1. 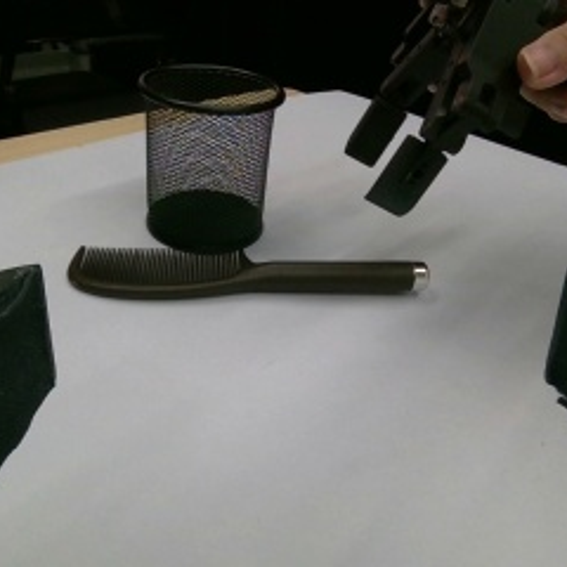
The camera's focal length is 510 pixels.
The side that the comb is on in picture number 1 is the left.
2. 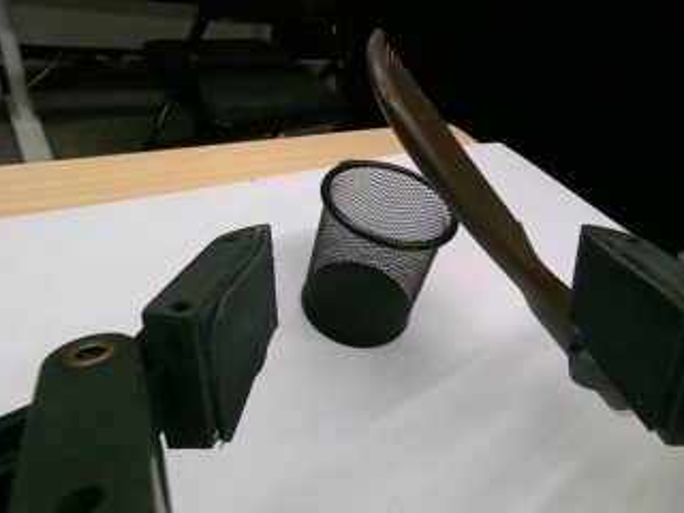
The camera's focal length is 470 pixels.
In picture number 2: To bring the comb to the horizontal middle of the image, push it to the left.
